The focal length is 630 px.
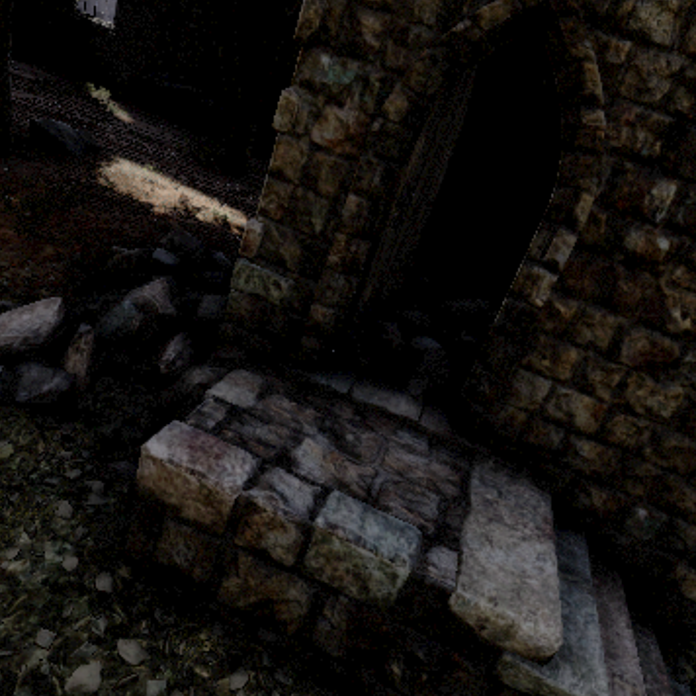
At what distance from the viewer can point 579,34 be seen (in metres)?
5.32

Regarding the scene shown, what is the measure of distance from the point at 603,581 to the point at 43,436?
5.79 meters

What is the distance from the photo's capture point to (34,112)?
44.7 ft

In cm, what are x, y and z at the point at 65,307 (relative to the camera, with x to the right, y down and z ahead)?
(-342, -46, 751)

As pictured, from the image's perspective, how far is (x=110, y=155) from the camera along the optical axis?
12655 mm

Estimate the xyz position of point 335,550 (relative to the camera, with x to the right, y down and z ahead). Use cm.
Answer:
(-10, 154, 465)

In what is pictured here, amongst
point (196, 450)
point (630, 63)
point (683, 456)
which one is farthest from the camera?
point (683, 456)

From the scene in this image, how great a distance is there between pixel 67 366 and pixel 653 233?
18.9 ft

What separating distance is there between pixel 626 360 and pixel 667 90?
7.67 ft

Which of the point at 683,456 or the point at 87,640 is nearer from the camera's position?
the point at 87,640

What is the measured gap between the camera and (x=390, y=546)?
464 centimetres

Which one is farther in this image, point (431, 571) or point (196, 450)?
point (196, 450)

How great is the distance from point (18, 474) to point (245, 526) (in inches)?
92.7

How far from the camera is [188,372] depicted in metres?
6.57

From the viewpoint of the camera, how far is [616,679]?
5.15m

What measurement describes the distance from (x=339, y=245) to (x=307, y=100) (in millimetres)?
1370

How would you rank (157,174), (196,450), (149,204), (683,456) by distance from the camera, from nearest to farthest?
(196,450), (683,456), (149,204), (157,174)

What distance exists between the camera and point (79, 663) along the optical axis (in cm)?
451

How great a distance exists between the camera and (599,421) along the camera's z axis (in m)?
6.26

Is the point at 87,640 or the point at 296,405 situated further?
the point at 296,405

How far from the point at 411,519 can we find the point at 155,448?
217cm

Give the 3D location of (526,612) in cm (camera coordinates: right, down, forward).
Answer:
(131, 196, 454)

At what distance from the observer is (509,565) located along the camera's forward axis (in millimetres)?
4974
